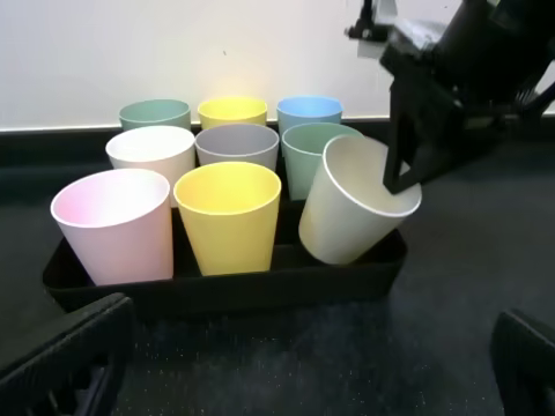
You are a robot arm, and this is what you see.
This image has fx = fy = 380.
depth from camera for the spot at [414, 273]
I need it in millimeters. -> 337
If you measured straight from the cream cup seen at [354, 213] to the spot at [126, 57] with a ruler, what would you get, in millimeters? -> 381
From the spot at [298, 19], how far is the spot at [213, 355], in millimeters? -> 409
Where in the image can you see a green cup? -> [155, 113]
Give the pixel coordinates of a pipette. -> Not visible
